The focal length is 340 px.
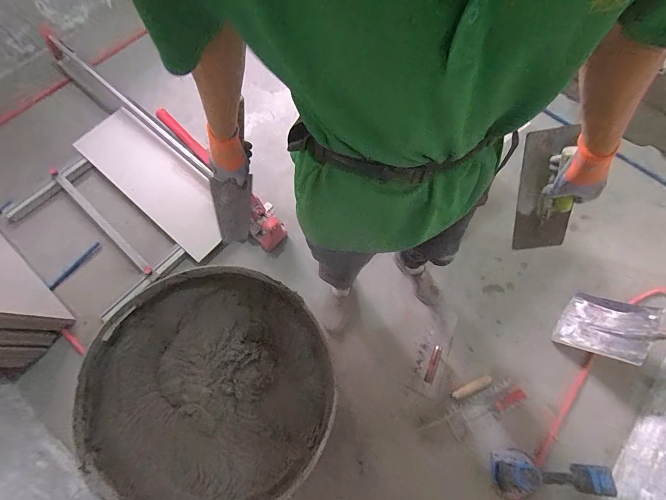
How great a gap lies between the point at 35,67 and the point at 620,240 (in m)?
2.636

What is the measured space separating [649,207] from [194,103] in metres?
2.100

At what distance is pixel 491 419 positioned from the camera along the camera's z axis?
3.684 ft

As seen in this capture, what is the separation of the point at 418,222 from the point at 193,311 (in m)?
0.642

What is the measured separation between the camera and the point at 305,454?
30.58 inches

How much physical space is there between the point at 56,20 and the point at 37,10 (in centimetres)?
6.5

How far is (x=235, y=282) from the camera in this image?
92.7 centimetres

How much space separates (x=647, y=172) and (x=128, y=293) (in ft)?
7.324

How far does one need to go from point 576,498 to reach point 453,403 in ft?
1.513

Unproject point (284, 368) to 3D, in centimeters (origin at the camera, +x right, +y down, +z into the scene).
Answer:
(-12.3, 29.9, 87.1)

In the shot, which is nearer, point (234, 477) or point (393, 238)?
point (393, 238)

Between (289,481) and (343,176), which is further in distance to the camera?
(289,481)

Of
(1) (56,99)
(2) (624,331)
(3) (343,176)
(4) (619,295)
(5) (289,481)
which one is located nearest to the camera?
(3) (343,176)

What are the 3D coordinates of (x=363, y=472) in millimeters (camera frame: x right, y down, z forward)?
(98, 713, 1103)

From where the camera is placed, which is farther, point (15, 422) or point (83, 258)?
point (83, 258)

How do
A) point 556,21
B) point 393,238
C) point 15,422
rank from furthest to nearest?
point 15,422 → point 393,238 → point 556,21

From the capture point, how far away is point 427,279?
126.2cm

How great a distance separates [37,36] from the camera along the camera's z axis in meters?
1.510

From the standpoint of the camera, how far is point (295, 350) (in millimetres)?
891

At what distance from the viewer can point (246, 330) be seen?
2.943 ft

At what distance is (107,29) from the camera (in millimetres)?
1784

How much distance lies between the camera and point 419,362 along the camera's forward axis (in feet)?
4.047

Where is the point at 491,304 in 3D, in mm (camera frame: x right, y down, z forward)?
(613, 211, 1330)
